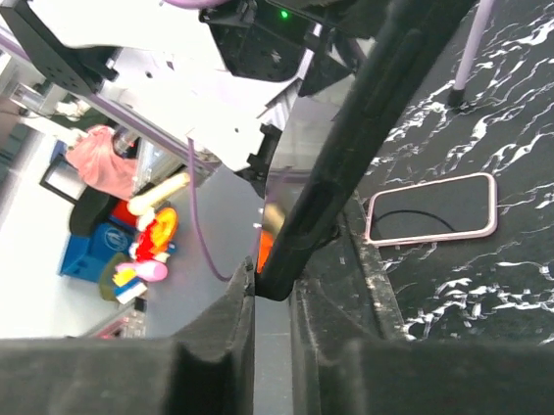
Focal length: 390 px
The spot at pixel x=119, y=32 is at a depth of 331 mm.
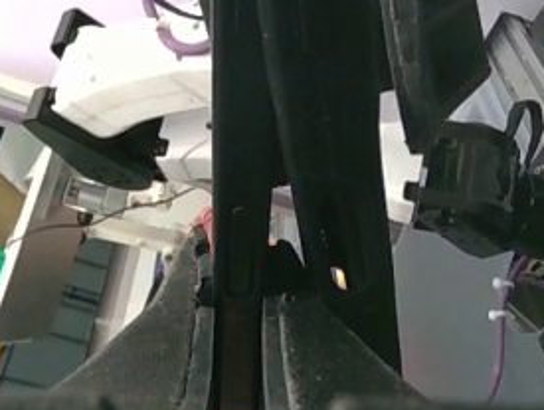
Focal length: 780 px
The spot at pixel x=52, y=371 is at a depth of 2700 mm.
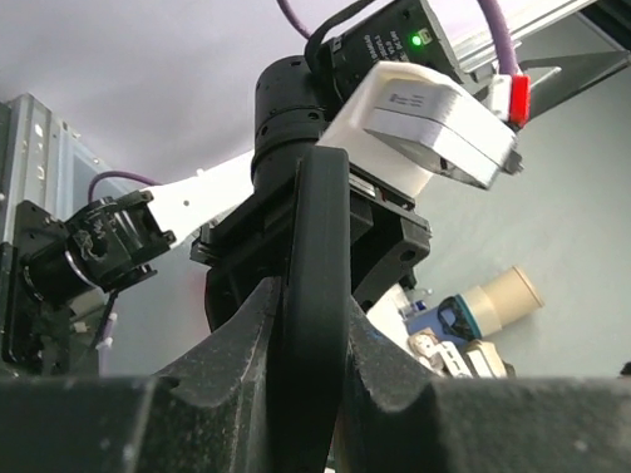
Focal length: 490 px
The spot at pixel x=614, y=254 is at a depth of 2459 mm.
